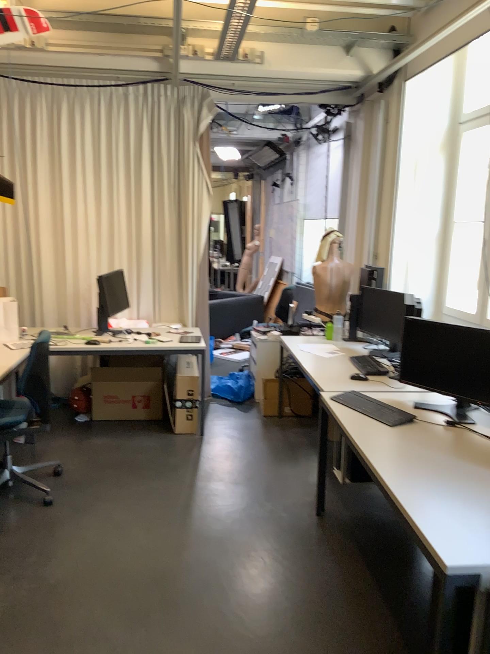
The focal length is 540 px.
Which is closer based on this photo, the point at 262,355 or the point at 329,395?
the point at 329,395

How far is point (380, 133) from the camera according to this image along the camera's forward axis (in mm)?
4527

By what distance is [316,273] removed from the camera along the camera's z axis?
4.90 m

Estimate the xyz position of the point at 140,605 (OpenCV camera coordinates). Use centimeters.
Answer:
(-45, 124, 237)

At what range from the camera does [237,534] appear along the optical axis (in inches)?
116

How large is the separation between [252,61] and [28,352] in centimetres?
272

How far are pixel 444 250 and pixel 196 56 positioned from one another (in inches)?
100

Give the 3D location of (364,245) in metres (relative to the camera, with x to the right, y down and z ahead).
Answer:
(1.05, -0.64, 4.71)

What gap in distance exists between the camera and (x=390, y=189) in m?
4.55

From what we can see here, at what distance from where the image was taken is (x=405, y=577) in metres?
2.55

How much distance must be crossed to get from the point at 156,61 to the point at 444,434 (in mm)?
3379

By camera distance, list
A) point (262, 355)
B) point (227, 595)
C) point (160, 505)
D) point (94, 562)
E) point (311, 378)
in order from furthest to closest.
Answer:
point (262, 355)
point (311, 378)
point (160, 505)
point (94, 562)
point (227, 595)

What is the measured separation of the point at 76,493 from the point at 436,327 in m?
2.32

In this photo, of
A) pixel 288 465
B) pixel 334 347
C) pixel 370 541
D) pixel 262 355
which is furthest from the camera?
pixel 262 355

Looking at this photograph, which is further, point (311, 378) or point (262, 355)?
point (262, 355)

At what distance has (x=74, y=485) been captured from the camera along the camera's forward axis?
3.43 metres

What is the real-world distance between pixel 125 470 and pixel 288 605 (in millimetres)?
1647

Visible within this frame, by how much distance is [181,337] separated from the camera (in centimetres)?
482

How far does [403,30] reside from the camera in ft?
14.1

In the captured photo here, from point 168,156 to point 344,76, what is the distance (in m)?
1.66

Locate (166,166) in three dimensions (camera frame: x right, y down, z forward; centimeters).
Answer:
(-71, -140, 495)

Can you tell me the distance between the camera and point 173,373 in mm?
4555

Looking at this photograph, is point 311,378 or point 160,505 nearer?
point 160,505
